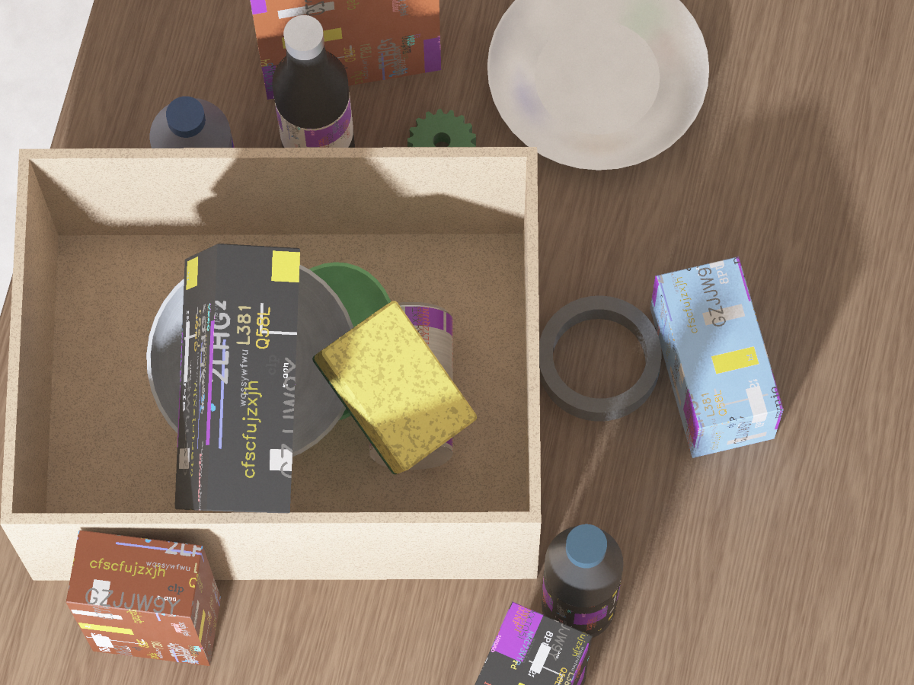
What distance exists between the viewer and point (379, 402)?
226.2 centimetres

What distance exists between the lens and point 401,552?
2.273 m

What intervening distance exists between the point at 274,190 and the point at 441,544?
1.052 feet

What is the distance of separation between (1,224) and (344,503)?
108.4 cm

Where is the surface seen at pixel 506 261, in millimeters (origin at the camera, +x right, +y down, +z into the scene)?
(41, -67, 2436)

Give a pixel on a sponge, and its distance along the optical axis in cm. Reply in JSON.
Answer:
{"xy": [394, 388], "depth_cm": 226.6}

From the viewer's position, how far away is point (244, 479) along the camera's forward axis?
7.057 ft

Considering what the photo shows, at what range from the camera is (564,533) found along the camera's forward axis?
2222 mm

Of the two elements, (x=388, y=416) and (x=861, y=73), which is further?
(x=861, y=73)

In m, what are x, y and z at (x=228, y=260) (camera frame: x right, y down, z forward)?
(-0.166, -0.060, 2.156)

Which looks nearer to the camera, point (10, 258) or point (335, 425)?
point (335, 425)

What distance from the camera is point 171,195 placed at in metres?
2.361

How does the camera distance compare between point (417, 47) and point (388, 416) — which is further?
point (417, 47)

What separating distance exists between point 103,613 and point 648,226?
57.1 cm

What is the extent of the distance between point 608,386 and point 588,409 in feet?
0.133

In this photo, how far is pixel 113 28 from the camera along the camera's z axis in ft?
8.231

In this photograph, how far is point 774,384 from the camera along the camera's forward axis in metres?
2.319

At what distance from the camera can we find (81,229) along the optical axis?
2.433 meters
